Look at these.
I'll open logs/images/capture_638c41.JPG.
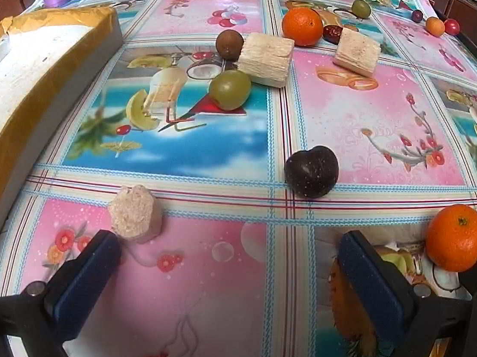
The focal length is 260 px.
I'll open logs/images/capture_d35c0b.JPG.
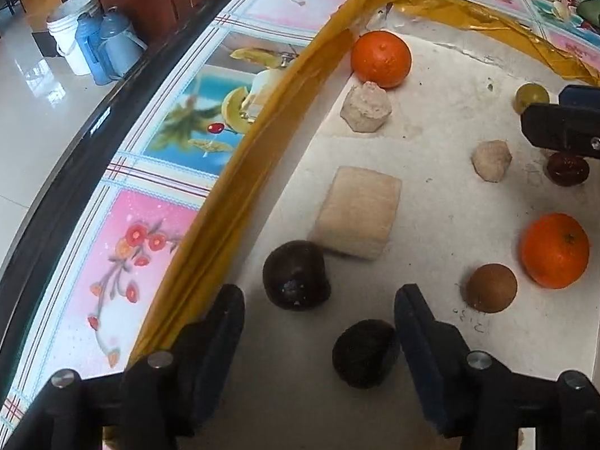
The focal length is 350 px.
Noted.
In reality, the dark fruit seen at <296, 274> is 2.4 centimeters wide.
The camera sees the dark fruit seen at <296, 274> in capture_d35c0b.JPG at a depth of 12.4 centimeters.
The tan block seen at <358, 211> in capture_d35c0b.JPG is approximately 2.8 centimeters in width.
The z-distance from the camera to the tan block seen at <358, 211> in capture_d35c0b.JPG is 12.7 centimeters.
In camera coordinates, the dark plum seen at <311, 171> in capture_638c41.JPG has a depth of 11.4 centimeters.
